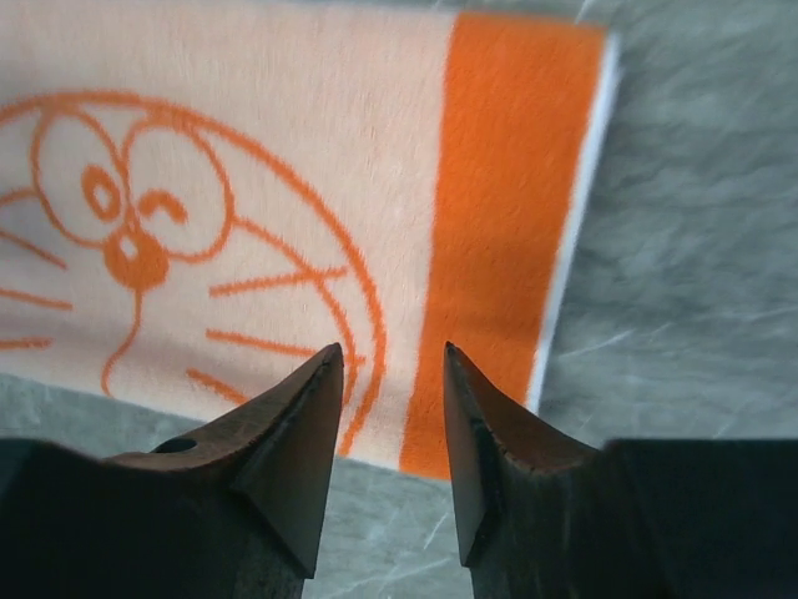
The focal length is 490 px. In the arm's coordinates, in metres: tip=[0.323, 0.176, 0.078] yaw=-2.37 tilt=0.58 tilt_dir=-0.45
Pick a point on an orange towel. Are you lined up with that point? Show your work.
Orange towel: pixel (245, 186)
Spot straight below the gripper: (429, 295)
Gap right in the picture ≈ -0.078 m
Gap up in the picture ≈ 0.043 m
Picture right, in the arm's axes = (cos(yaw), sin(yaw)) = (cos(-2.37), sin(-2.37)) = (-0.717, -0.697)
Picture up, in the arm's axes = (-sin(yaw), cos(yaw)) = (0.697, -0.717)
Move = gap right × picture right + gap up × picture up = -0.078 × (-0.717, -0.697) + 0.043 × (0.697, -0.717) = (0.086, 0.024) m
New position = tip + move = (0.323, 0.176) + (0.086, 0.024) = (0.409, 0.200) m
Length of the move = √(0.086² + 0.024²) = 0.089 m
Lined up (within 0.02 m)? 0.089 ≥ 0.02, so no
